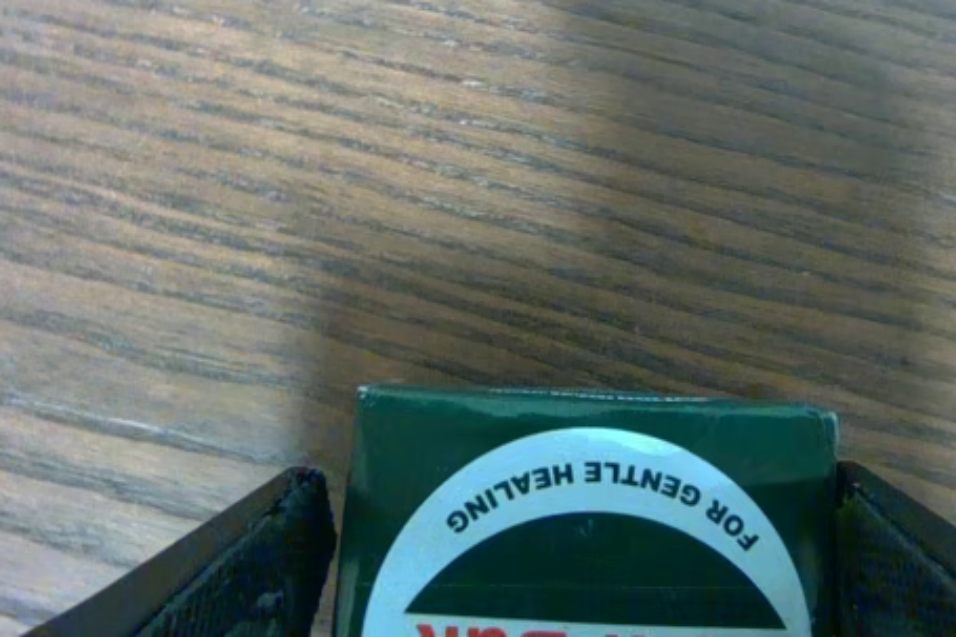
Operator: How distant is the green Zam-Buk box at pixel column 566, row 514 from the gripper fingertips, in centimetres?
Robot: 1.3 cm
